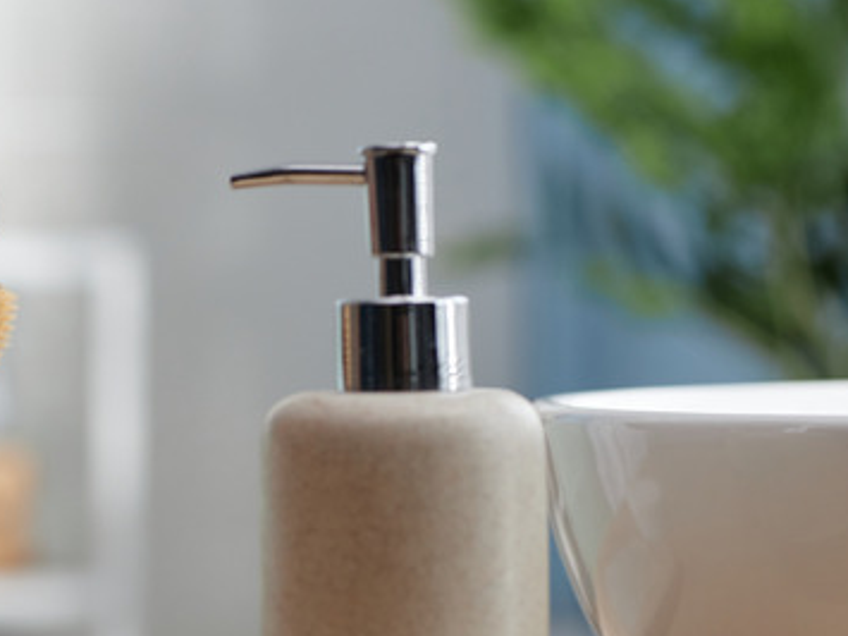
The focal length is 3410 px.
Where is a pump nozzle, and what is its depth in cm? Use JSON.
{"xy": [402, 254], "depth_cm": 85.2}
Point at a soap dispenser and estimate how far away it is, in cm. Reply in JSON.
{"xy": [404, 618], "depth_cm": 83.1}
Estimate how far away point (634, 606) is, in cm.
95.2
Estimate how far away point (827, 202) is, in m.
2.443
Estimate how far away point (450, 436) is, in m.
0.829
